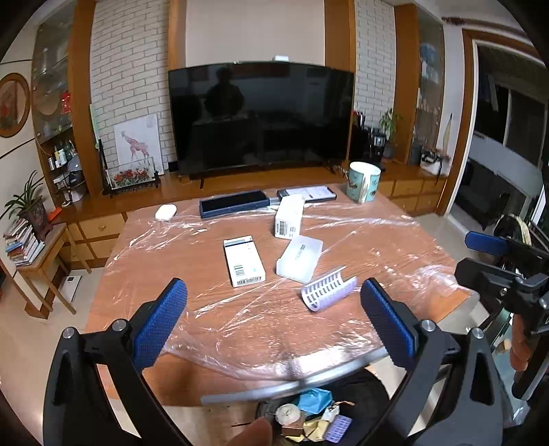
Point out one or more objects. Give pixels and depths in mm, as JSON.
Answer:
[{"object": "table", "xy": [213, 347], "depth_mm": 217}]

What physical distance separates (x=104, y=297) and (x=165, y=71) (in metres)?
1.636

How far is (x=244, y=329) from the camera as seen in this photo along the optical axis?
0.241 m

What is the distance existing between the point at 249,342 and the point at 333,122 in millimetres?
1462

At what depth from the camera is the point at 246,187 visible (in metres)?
1.262

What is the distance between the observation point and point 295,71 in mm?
1050

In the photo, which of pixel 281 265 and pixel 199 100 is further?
pixel 199 100

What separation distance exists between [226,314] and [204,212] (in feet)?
0.782

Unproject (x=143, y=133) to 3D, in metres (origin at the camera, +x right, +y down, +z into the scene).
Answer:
(-1.011, -0.708, 1.319)

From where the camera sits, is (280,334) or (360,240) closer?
(280,334)

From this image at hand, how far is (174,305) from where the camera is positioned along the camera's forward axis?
0.091 m

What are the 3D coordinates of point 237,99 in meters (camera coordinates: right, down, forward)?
(-0.208, -0.743, 1.091)

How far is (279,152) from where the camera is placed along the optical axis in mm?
1368

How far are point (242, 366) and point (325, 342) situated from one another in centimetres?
10.3

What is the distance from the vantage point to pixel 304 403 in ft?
1.086

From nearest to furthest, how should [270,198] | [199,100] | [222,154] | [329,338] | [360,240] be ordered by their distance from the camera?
[329,338], [360,240], [270,198], [199,100], [222,154]

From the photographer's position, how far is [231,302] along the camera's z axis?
0.274 metres

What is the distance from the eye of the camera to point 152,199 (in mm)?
1170
